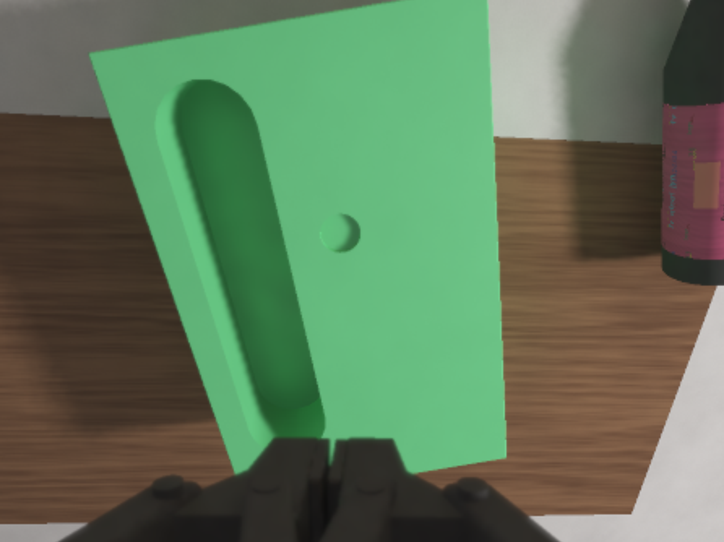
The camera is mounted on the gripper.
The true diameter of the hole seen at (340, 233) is 1.7cm.
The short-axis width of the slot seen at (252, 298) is 3.8cm.
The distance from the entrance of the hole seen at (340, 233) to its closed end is 0.3cm.
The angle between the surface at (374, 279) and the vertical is 90 degrees.
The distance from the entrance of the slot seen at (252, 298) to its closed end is 3.7cm.
